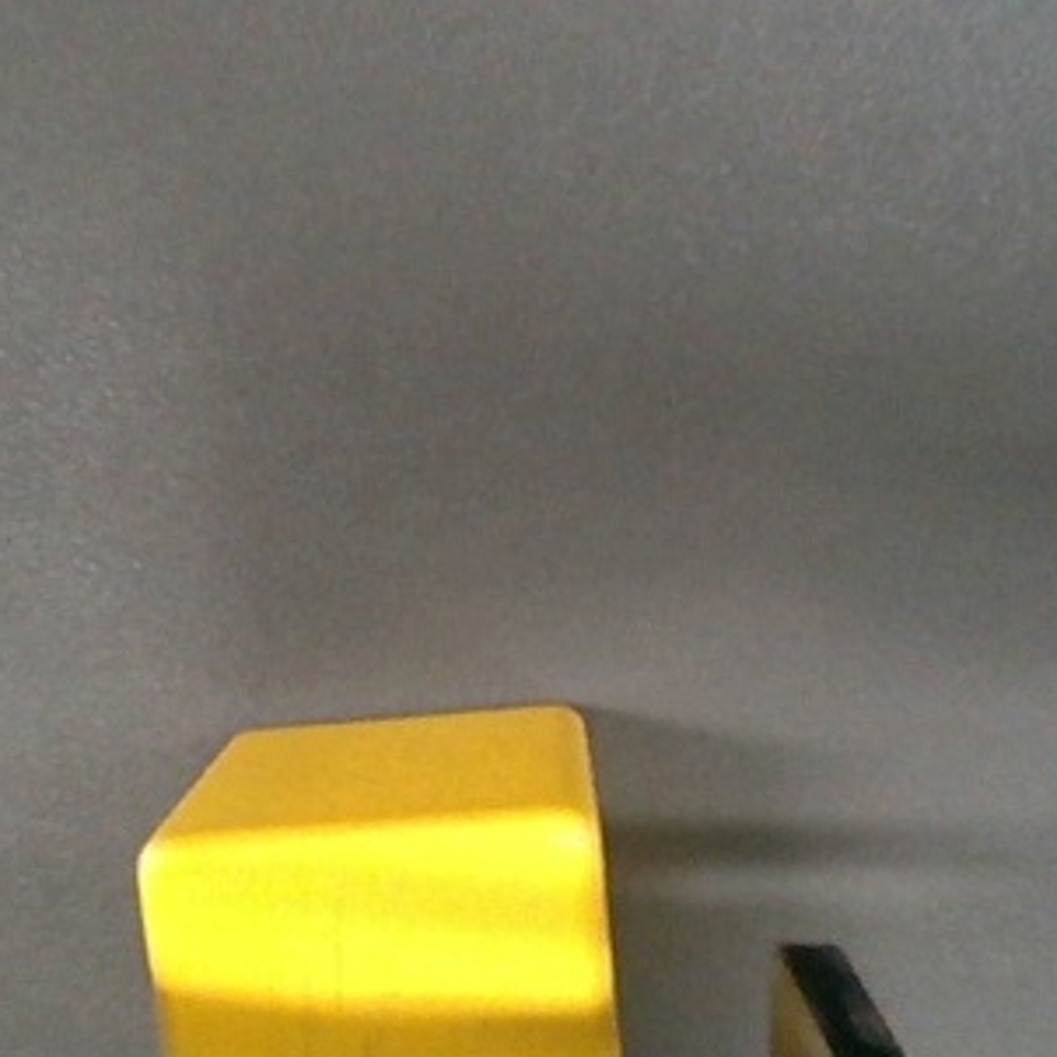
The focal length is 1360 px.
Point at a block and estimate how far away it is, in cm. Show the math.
Position in the image: (372, 894)
Endpoints: (162, 1015), (611, 974)
Size in pixels = sqrt((611 - 162)^2 + (1015 - 974)^2) = 451 px
Physical size ≈ 4.6 cm
Distance from the camera = focal length * physical size / size in pixels = 1360 * 4.6 / 451 = 13.9 cm
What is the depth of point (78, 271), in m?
0.187
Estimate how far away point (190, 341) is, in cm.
18.7
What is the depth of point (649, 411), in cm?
18.5
